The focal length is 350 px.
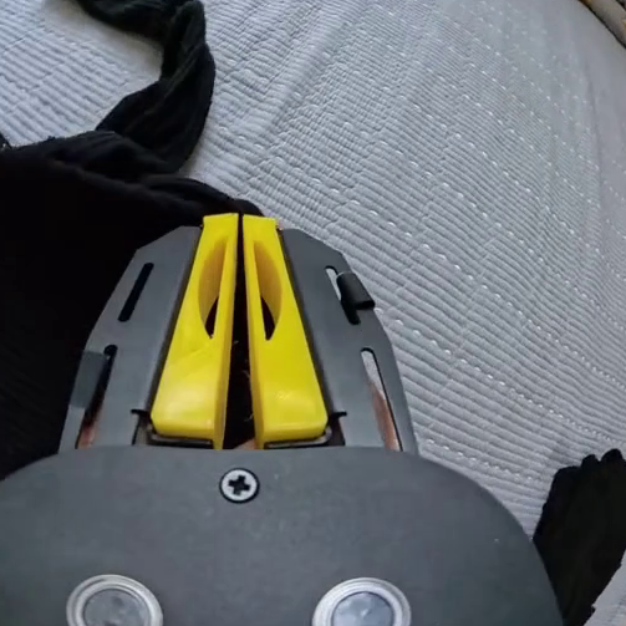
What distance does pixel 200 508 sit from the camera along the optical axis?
0.05 m

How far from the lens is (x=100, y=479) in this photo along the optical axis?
4.6cm

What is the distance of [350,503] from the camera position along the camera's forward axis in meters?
0.05

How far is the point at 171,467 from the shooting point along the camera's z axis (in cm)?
5.0
